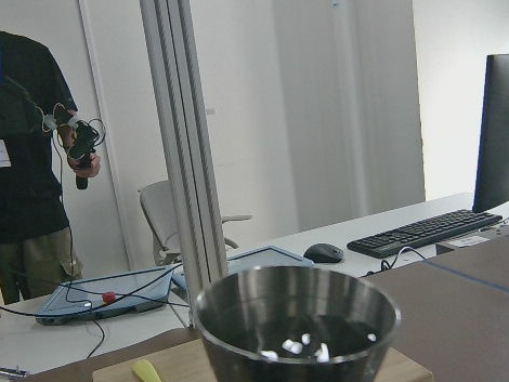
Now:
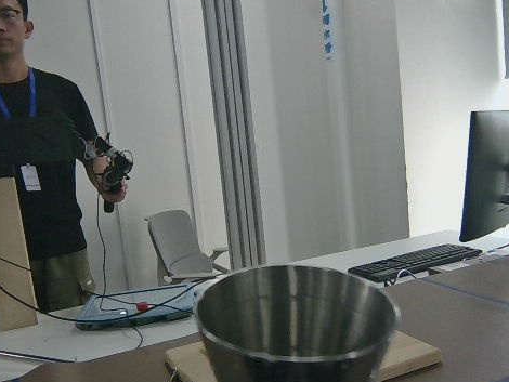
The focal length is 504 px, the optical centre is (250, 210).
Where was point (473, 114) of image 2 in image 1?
[490, 58]
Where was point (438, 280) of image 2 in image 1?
[444, 263]
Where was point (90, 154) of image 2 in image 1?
[49, 125]
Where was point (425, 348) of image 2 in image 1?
[414, 370]
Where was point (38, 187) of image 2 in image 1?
[8, 163]
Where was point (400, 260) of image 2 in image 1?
[407, 231]
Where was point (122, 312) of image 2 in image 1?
[87, 304]
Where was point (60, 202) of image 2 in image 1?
[33, 179]
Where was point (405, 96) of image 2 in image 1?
[419, 44]
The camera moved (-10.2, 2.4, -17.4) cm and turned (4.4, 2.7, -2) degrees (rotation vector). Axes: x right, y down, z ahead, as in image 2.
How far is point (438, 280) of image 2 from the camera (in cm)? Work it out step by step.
Match in image 1: (444, 263)
Lens distortion: small
With the camera's turn undone = (444, 263) rotated by (-4.4, -2.7, 2) degrees = (417, 308)
Disparity in y = 308 − 280 = 28 px
Pixels from centre = 308 − 210 = 98 px
Depth = (focal length × move down − pixels from centre × move ahead) / disparity = (504 × 2.4 − 98 × (-17.4)) / 28 = (1209.6 − (-1705.2)) / 28 = 2914.8 / 28 = 104.1 cm
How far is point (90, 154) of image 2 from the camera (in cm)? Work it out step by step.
Match in image 1: (49, 125)
Lens distortion: small
With the camera's turn undone = (49, 125) rotated by (-4.4, -2.7, 2) degrees = (26, 156)
Disparity in x = 26 − 90 = -64 px
Pixels from centre = 26 − 250 = -224 px
Depth = (focal length × move right − pixels from centre × move ahead) / disparity = (504 × (-10.2) − (-224) × (-17.4)) / (-64) = (-5140.8 − 3897.6) / (-64) = -9038.4 / (-64) = 141.2 cm
